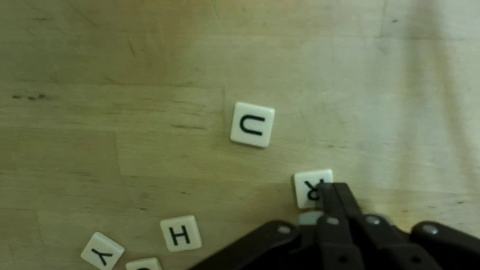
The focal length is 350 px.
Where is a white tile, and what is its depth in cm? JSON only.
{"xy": [253, 117], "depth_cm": 16.1}
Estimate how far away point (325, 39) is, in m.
0.152
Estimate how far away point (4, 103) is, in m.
0.174
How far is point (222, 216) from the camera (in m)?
0.185
